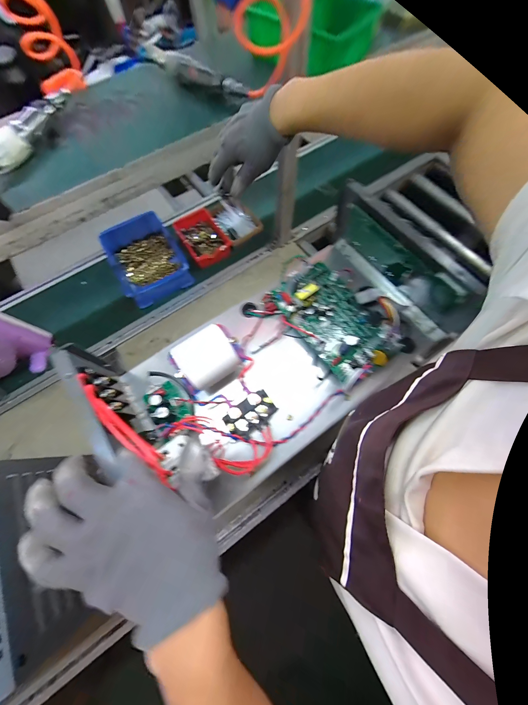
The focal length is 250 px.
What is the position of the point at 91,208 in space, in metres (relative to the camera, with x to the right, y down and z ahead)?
(-0.341, -0.284, 0.482)

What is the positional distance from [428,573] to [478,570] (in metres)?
0.030

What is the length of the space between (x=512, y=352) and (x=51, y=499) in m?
0.348

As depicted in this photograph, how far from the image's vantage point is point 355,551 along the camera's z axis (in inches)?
8.46

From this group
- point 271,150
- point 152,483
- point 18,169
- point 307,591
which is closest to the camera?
point 152,483

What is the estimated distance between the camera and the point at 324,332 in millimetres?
394

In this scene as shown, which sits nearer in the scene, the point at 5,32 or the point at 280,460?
the point at 280,460

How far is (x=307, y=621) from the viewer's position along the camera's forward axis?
1045mm

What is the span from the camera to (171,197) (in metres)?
0.993

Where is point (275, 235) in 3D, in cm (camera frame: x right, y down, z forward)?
(3.8, -41.3, 87.0)

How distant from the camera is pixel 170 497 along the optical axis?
0.649 ft

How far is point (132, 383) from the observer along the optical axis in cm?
40.2

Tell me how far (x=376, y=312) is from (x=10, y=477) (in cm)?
61.1

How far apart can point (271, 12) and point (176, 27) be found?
1.454m

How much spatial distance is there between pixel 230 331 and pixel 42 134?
51.5cm

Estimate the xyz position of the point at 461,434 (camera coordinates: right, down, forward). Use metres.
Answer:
(0.157, 0.065, 0.197)

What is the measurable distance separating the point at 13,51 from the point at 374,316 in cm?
116.2

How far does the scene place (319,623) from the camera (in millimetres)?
1038

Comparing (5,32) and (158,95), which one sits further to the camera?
(5,32)

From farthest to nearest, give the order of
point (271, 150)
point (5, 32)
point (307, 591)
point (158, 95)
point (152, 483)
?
point (307, 591)
point (5, 32)
point (158, 95)
point (271, 150)
point (152, 483)

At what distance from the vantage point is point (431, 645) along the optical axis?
15.4 cm

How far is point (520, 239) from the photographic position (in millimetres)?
204

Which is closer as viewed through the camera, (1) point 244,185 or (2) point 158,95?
(1) point 244,185
